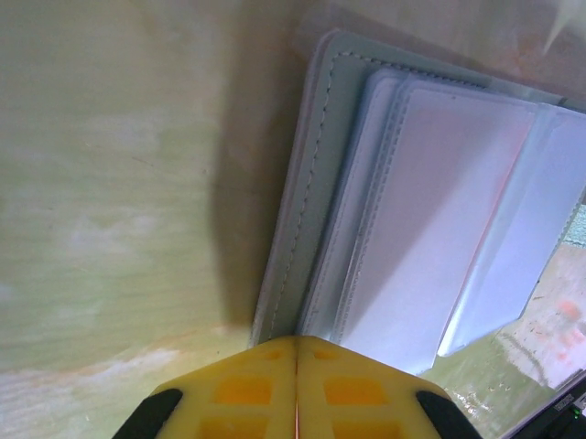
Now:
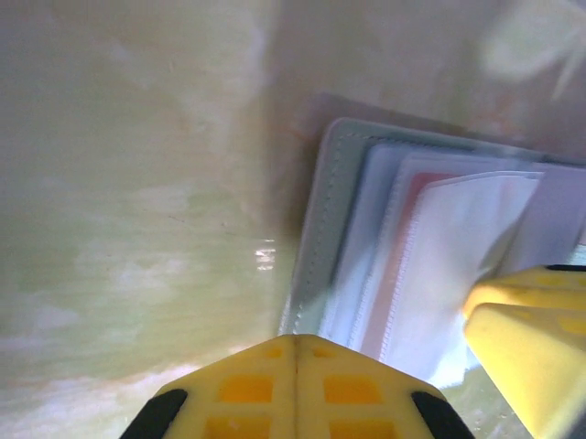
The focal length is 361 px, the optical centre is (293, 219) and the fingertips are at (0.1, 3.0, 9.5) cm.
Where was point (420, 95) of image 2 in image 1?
[441, 21]
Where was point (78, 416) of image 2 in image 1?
[21, 418]
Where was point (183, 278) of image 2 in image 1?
[155, 241]
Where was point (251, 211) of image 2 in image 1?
[240, 156]
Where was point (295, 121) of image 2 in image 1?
[295, 36]
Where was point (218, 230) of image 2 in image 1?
[198, 179]
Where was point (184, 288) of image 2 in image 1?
[156, 254]
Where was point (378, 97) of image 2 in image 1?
[396, 17]
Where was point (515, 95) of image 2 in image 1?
[539, 37]
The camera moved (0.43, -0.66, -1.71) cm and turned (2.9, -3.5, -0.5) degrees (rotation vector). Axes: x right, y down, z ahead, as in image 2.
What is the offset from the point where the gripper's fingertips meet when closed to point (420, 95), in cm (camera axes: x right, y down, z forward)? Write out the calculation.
Same point in image 1: (441, 21)
Lens distortion: small
Corrected for the turn = (441, 21) rotated by (-2.9, 3.5, 0.5) degrees = (465, 41)
Disparity in y = 41 - 95 = -54 px
Pixels from centre = 41 - 219 = -178 px
Depth = (focal length * move down - pixels from centre * move ahead) / disparity = (361 * (-0.66) - (-178) * (-1.71)) / (-54) = (-238.26 - 304.38) / (-54) = -542.64 / (-54) = 10.0 cm
Right of the camera = (x - centre x) * depth / focal length = (420 - 293) * 10.0 / 361 = 3.5 cm
Down from the camera = (y - centre y) * depth / focal length = (95 - 219) * 10.0 / 361 = -3.4 cm
From the fingertips = (right, down, depth) - fingertips = (3.5, -3.4, 10.0) - (0.1, 3.0, 9.5) = (3.4, -6.4, 0.5) cm
Between the fingers? no
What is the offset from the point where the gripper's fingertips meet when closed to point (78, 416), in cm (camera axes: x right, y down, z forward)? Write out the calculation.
Same point in image 1: (21, 418)
Lens distortion: small
Corrected for the turn = (21, 418) rotated by (-2.9, 3.5, 0.5) degrees = (45, 431)
Disparity in x = 45 - 78 = -33 px
Pixels from centre = 45 - 293 = -248 px
Depth = (focal length * move right - pixels from centre * move ahead) / disparity = (361 * 0.43 - (-248) * (-1.71)) / (-33) = (155.23 - 424.08) / (-33) = -268.85 / (-33) = 8.1 cm
Right of the camera = (x - centre x) * depth / focal length = (78 - 293) * 8.1 / 361 = -4.8 cm
Down from the camera = (y - centre y) * depth / focal length = (416 - 219) * 8.1 / 361 = 4.4 cm
From the fingertips = (right, down, depth) - fingertips = (-4.8, 4.4, 8.1) - (0.1, 3.0, 9.5) = (-4.9, 1.4, -1.4) cm
Between the fingers? maybe
